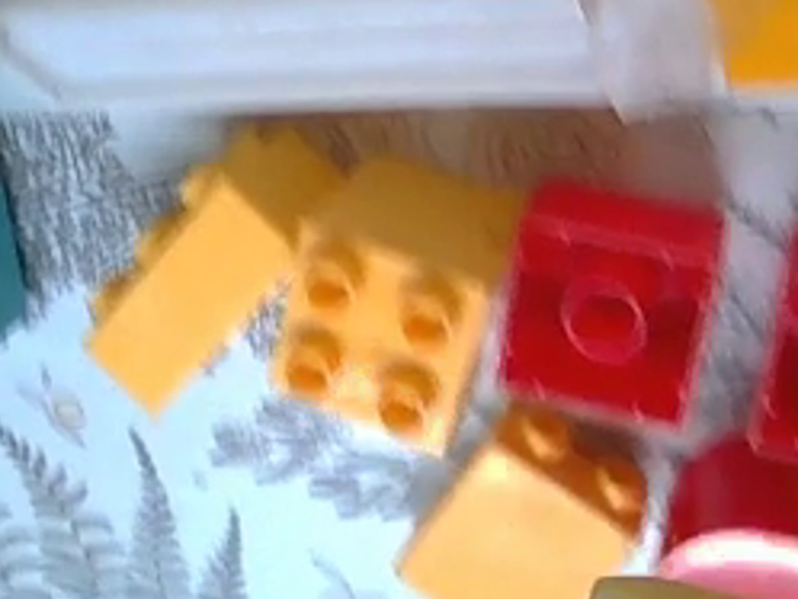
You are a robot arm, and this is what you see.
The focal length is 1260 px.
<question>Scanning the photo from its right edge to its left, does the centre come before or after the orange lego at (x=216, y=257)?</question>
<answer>before</answer>
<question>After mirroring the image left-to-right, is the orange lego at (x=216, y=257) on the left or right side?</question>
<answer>right</answer>
